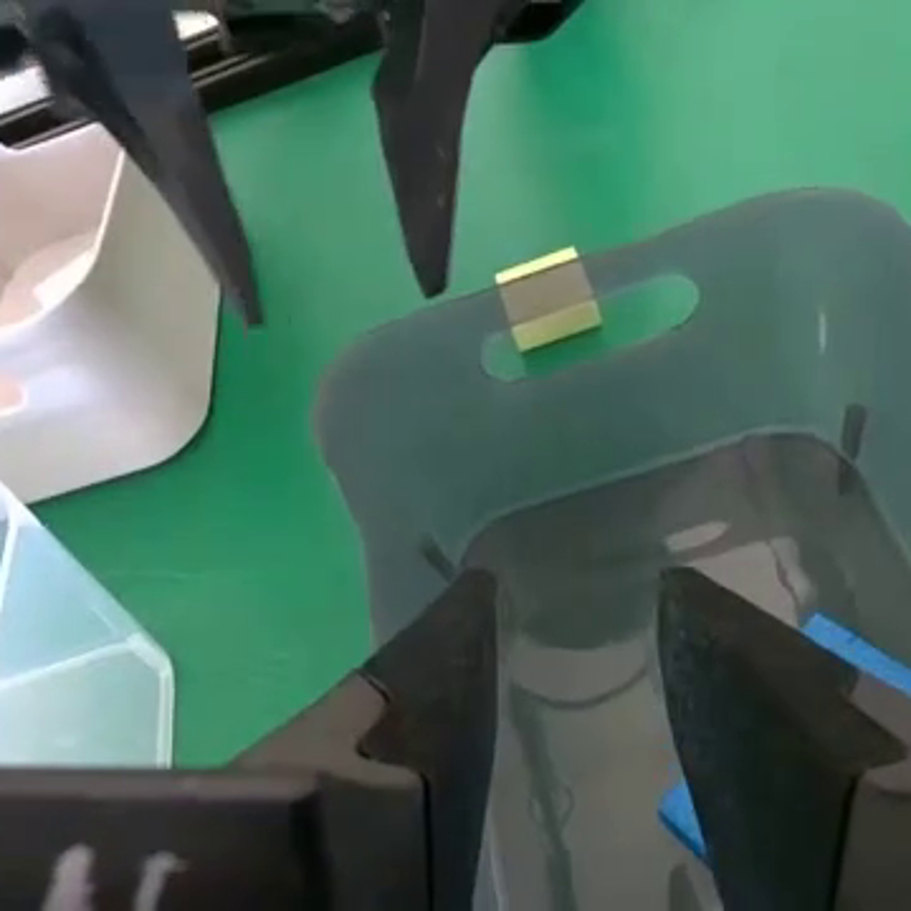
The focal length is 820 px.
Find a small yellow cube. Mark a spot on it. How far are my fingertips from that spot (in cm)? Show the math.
Where the fingertips would meet: at (573, 600), depth ≈ 10.9 cm
Small yellow cube: at (550, 299), depth ≈ 19.5 cm
Ahead = object depth − fingertip depth = 19.5 − 10.9 = 8.6 cm
Right of the fingertips ≈ 0.3 cm
Down from the fingertips ≈ -5.7 cm
Distance = √(ahead² + right² + down²) = √(8.6² + 0.3² + (-5.7)²) = 10.3 cm
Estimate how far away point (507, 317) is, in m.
0.198
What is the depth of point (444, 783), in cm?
6.4
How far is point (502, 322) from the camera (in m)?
0.198
